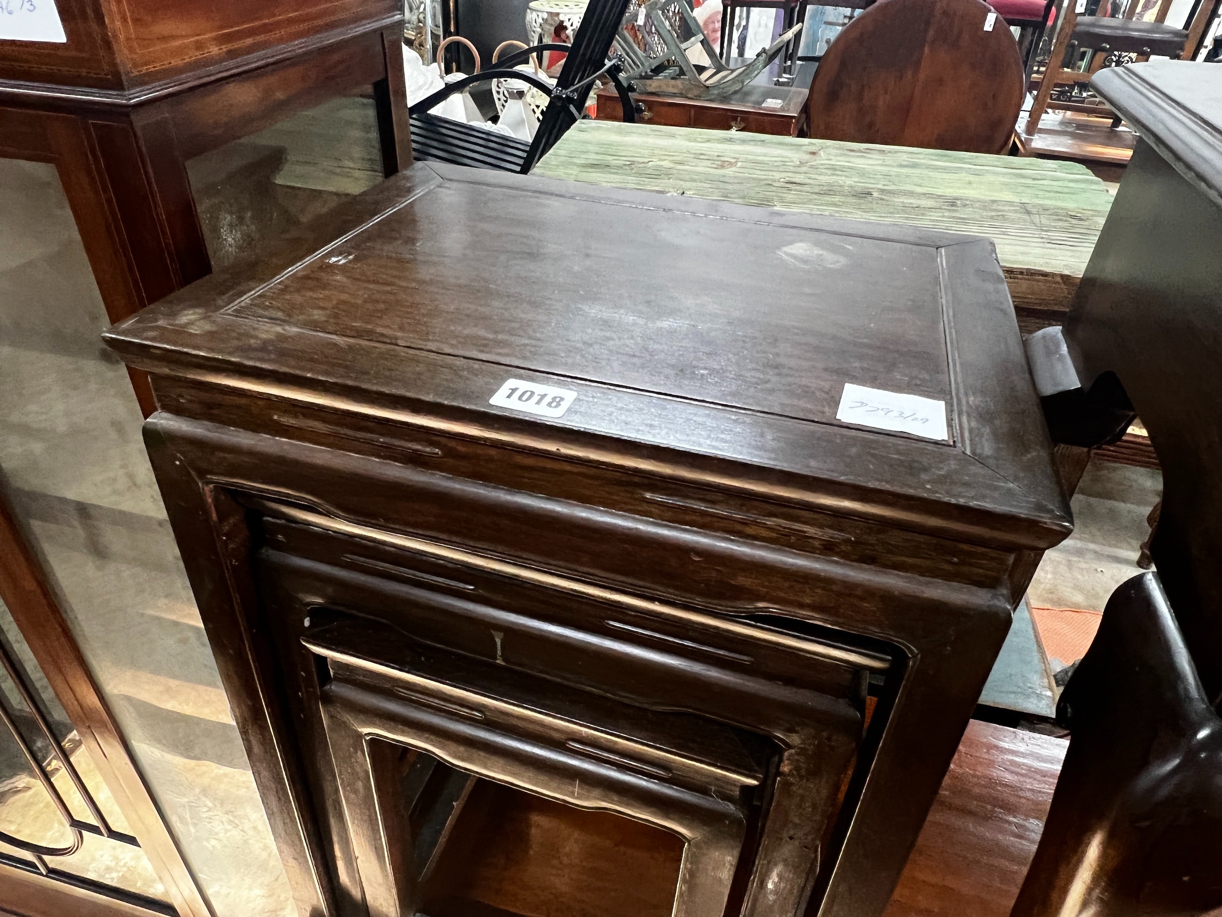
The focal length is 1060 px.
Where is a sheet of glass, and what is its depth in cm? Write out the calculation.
Position in the image: (285, 176)
Opposite edges: (202, 222), (375, 122)
Span in pixels = √((375 − 202)² + (222 − 122)²) = 200 px
Physical span ≈ 19.3 cm
Depth = focal length × physical span ÷ span in pixels = 1060 × 19.3 ÷ 200 = 102.3 cm
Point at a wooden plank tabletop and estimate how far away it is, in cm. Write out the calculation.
Position in the image: (868, 190)
Opposite edges: (560, 141), (1097, 234)
Span in pixels = √((1097 − 560)² + (234 − 141)²) = 545 px
Physical span ≈ 77.6 cm
Depth = focal length × physical span ÷ span in pixels = 1060 × 77.6 ÷ 545 = 150.9 cm
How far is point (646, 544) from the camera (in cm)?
74.6
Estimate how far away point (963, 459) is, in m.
0.71
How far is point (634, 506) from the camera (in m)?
0.74
